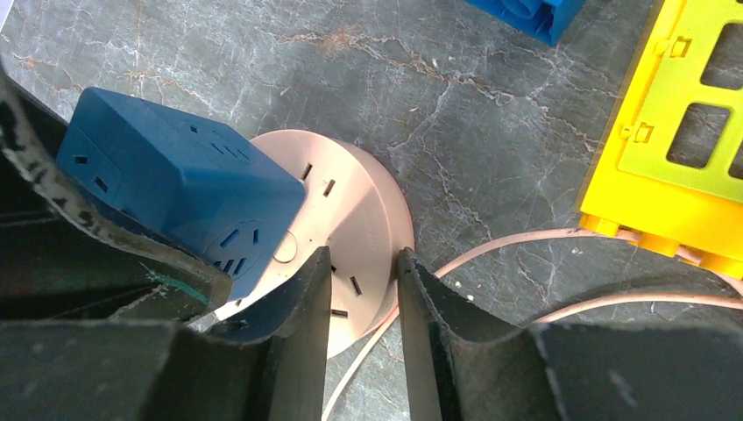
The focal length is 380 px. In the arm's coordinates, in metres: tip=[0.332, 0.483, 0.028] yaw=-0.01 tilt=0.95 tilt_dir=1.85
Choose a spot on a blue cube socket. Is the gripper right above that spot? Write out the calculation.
Blue cube socket: at (163, 161)
Spot straight below the gripper: (365, 254)
Gap right in the picture ≈ -0.037 m
Gap up in the picture ≈ 0.031 m
Picture right, in the arm's axes = (cos(yaw), sin(yaw)) = (cos(-0.01), sin(-0.01)) = (1.000, -0.010)
Picture up, in the arm's axes = (-sin(yaw), cos(yaw)) = (0.010, 1.000)
Move = gap right × picture right + gap up × picture up = -0.037 × (1.000, -0.010) + 0.031 × (0.010, 1.000) = (-0.037, 0.031) m
Goal = tip + move = (0.332, 0.483) + (-0.037, 0.031) = (0.295, 0.514) m
Distance to move = √((-0.037)² + 0.031²) = 0.048 m
Lined up (within 0.02 m)? 0.048 ≥ 0.02, so no
